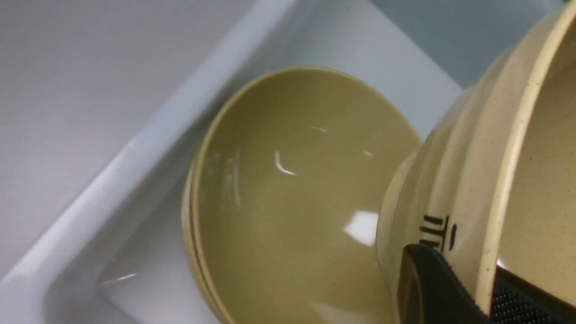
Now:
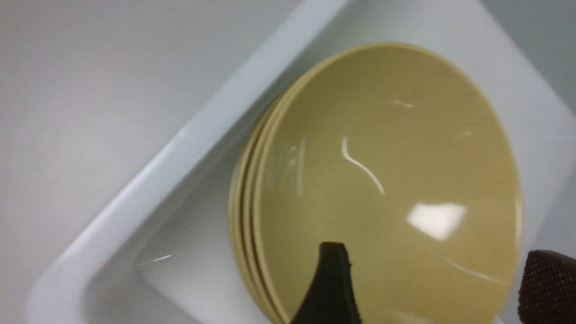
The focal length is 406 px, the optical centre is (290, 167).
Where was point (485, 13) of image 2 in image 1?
[404, 43]
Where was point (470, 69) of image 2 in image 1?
[395, 91]
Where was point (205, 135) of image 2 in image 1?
[149, 152]
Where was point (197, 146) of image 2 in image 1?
[143, 161]
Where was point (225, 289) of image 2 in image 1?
[186, 302]
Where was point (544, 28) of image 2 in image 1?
[454, 51]
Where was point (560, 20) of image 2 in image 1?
[465, 43]
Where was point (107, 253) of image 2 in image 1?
[65, 258]
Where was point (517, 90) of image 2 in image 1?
[439, 106]
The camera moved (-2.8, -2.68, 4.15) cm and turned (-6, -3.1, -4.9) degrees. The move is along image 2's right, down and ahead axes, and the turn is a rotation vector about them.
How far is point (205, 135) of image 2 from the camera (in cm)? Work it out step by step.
Same point in image 1: (149, 152)
Lens distortion: small
Without the rotation = (149, 152) rotated by (6, 3.1, 4.9) degrees = (175, 99)
Parallax in y = 99 - 135 = -36 px
Pixels from centre = 99 - 167 = -68 px
Depth = (focal length · move down - pixels from centre · move ahead) / parallax = (406 · (-2.68) - (-68) · 4.15) / (-36) = (-1088.08 - (-282.2)) / (-36) = -805.88 / (-36) = 22.4 cm
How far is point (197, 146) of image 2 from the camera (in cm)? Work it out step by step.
Same point in image 1: (143, 161)
Lens distortion: small
Without the rotation = (143, 161) rotated by (6, 3.1, 4.9) degrees = (169, 107)
Parallax in y = 107 - 146 = -39 px
Pixels from centre = 107 - 167 = -60 px
Depth = (focal length · move down - pixels from centre · move ahead) / parallax = (406 · (-2.68) - (-60) · 4.15) / (-39) = (-1088.08 - (-249)) / (-39) = -839.08 / (-39) = 21.5 cm
